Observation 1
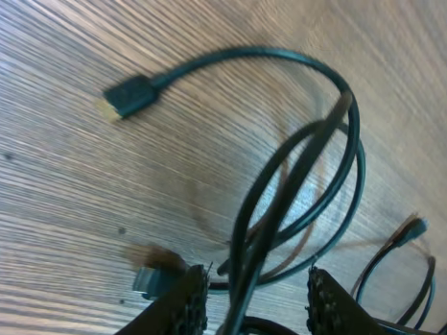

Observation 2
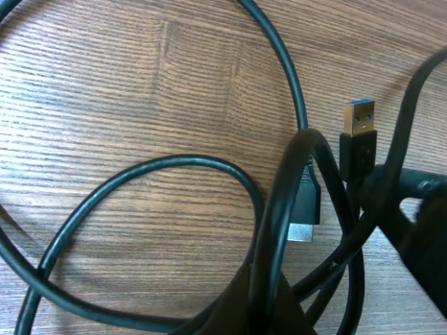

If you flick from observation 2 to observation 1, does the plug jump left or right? left
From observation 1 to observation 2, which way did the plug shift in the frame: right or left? right
